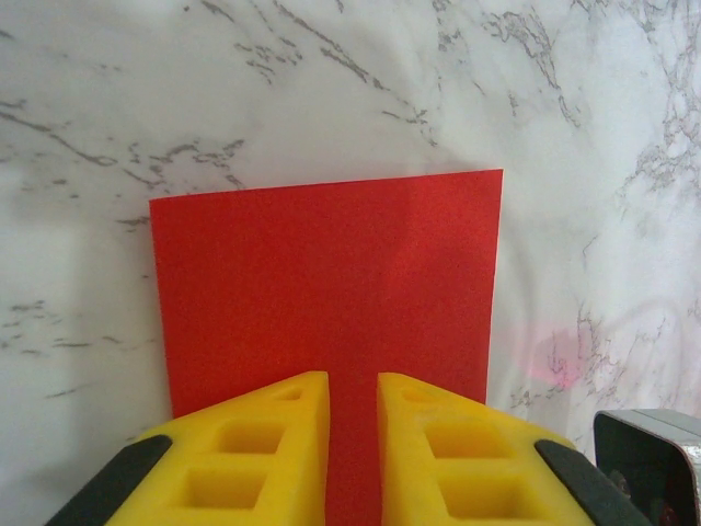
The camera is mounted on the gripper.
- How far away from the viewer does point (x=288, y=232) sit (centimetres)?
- Roughly 8.2 centimetres from the viewpoint.
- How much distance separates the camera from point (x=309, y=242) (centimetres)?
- 8.5 centimetres or so.
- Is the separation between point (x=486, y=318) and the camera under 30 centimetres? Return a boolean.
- true
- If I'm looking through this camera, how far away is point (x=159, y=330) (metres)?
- Around 0.070 metres.
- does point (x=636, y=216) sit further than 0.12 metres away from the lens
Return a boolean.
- true
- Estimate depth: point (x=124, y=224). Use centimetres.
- It's about 6.4 centimetres away.
